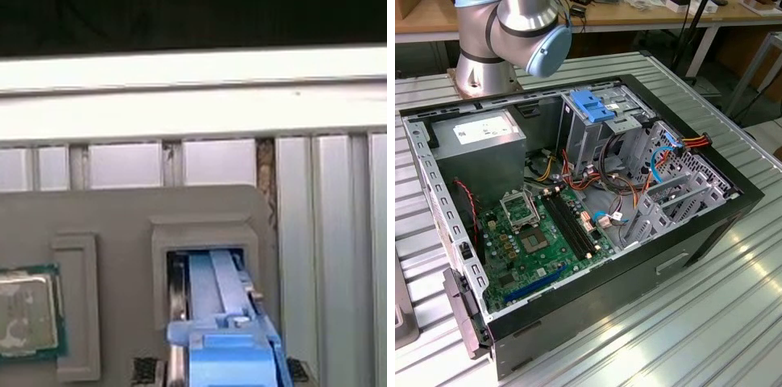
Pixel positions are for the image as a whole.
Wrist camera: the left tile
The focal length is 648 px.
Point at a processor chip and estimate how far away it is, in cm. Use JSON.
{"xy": [13, 315], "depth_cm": 25.6}
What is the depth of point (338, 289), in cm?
27.8
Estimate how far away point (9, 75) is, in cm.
27.5
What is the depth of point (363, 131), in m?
0.278
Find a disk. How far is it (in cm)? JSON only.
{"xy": [214, 285], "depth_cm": 19.7}
